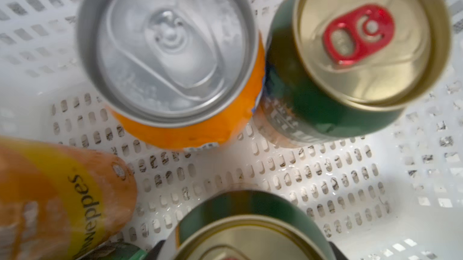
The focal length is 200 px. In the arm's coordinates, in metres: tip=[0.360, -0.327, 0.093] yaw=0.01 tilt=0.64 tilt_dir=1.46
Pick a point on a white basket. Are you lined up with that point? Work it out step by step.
White basket: pixel (421, 170)
Spot straight below the gripper: (244, 250)
Gap right in the picture ~ 0.142 m
Gap up in the picture ~ 0.034 m
Picture right, in the arm's axes = (cos(yaw), sin(yaw)) = (cos(0.01), sin(0.01)) = (1.000, 0.010)
Picture up, in the arm's axes = (-sin(yaw), cos(yaw)) = (-0.010, 1.000)
Move = gap right * picture right + gap up * picture up = 0.142 * (1.000, 0.010) + 0.034 * (-0.010, 1.000) = (0.142, 0.035) m
New position = tip + move = (0.360, -0.327) + (0.142, 0.035) = (0.502, -0.292) m
Length of the move = sqrt(0.142**2 + 0.035**2) = 0.146 m
Lined up (within 0.02 m)? 0.146 >= 0.02, so no
